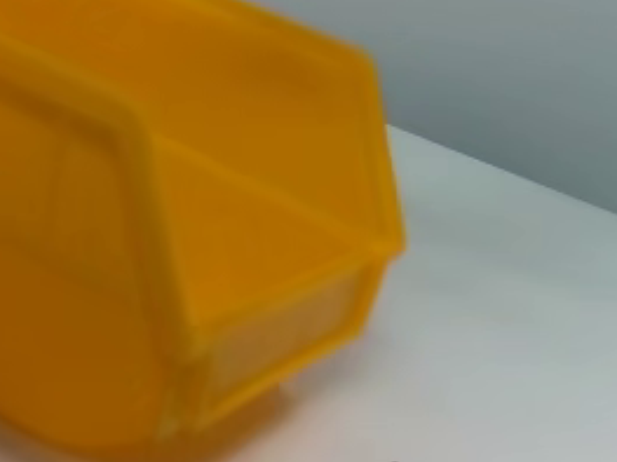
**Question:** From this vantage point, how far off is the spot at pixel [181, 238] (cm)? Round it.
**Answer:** 54 cm

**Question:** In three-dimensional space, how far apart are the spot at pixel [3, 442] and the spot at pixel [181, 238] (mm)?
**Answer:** 121 mm

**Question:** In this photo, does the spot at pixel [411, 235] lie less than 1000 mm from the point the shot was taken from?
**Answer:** yes

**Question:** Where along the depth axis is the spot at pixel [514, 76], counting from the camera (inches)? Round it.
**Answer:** 35 in

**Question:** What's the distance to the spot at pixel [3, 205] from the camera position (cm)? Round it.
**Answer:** 43 cm

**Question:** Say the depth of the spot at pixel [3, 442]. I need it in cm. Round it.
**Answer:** 45 cm

